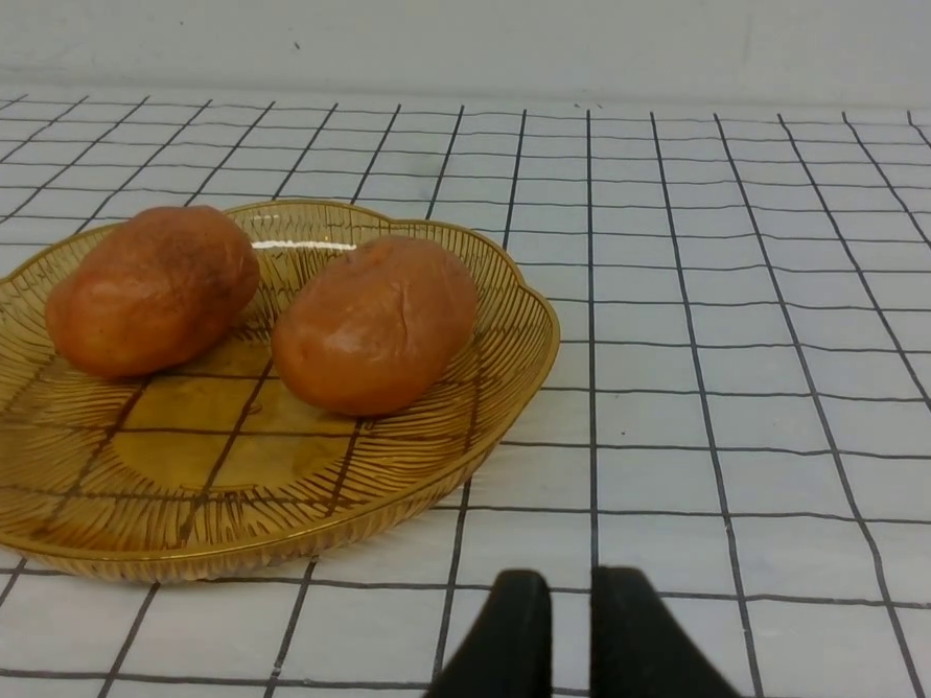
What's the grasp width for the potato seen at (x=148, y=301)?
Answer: approximately 60 millimetres
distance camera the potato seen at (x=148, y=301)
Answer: approximately 378 millimetres
